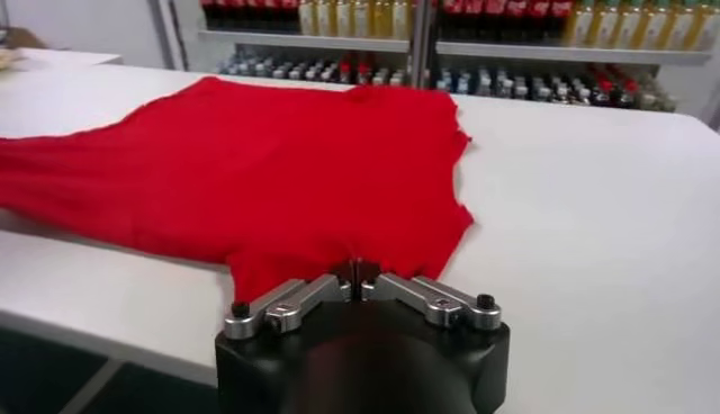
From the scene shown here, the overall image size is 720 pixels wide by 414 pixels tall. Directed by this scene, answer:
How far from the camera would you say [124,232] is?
343 mm

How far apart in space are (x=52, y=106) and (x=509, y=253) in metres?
0.75

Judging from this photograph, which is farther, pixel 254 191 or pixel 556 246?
pixel 254 191

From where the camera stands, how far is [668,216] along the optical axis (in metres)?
0.38

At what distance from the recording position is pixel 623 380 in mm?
235

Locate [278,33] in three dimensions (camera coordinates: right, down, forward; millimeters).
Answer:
(-336, -697, 1454)

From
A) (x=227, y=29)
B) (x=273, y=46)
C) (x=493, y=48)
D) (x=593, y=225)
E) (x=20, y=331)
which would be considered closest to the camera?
(x=20, y=331)

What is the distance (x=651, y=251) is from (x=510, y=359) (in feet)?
0.64

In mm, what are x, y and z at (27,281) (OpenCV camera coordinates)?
(-276, 58, 303)

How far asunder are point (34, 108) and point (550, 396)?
823 mm

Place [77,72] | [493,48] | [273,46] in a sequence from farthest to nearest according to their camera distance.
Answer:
[273,46]
[493,48]
[77,72]

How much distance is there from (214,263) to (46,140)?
1.131 ft

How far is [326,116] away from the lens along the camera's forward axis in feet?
1.84

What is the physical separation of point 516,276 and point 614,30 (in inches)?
52.60

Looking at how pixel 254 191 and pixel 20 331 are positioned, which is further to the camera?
pixel 254 191

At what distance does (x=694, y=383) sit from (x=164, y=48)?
2716 millimetres

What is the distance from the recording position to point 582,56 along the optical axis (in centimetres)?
126.7

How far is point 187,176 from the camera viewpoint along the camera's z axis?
423 mm

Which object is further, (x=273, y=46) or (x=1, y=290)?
(x=273, y=46)

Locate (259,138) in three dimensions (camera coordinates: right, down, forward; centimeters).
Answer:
(-14.0, -9.7, 49.7)

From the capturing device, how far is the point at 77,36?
2.33m

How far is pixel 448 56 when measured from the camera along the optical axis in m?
1.58

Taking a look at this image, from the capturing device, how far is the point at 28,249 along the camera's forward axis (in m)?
0.33
